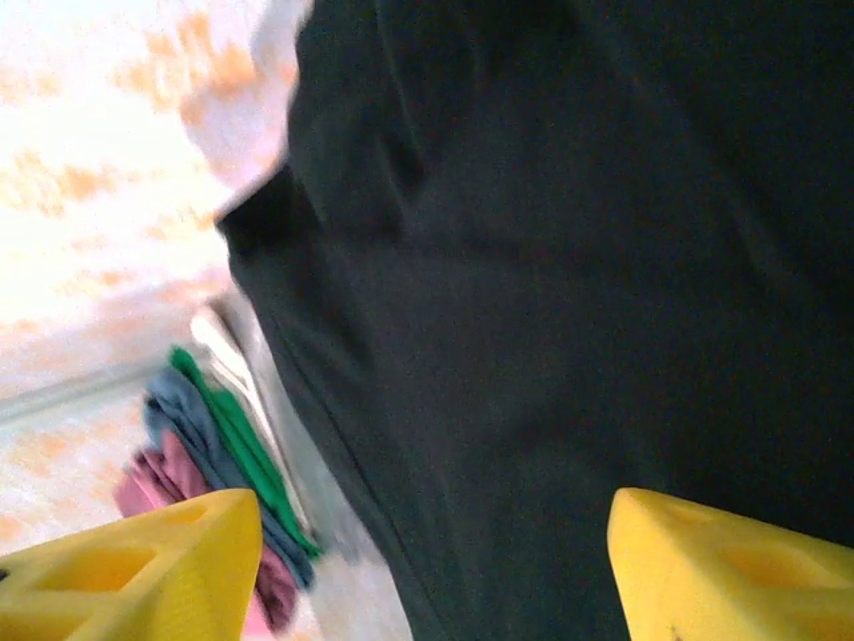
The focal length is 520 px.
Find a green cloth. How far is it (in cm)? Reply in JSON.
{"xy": [242, 441], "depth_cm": 45.2}
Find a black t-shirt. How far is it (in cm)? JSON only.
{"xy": [541, 261], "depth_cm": 11.7}
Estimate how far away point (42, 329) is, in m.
0.407
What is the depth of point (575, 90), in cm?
9.9
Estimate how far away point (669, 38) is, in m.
0.081
